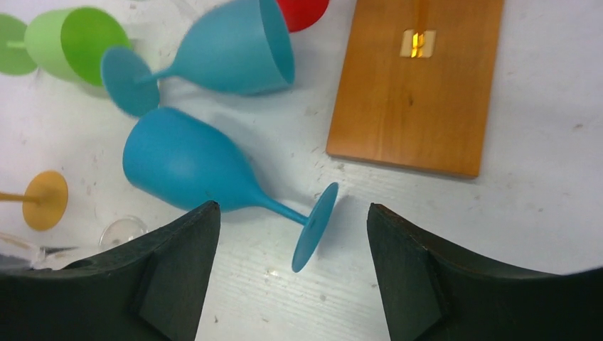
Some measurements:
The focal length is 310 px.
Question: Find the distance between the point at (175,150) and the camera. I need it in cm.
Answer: 24.2cm.

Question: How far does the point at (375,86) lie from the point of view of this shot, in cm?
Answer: Looks like 26.3cm.

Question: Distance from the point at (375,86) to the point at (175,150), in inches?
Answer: About 6.8in.

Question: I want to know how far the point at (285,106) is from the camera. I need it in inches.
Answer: Its depth is about 12.1in.

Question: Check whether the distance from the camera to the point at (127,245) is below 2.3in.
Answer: nope

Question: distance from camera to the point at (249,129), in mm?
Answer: Maybe 314mm.

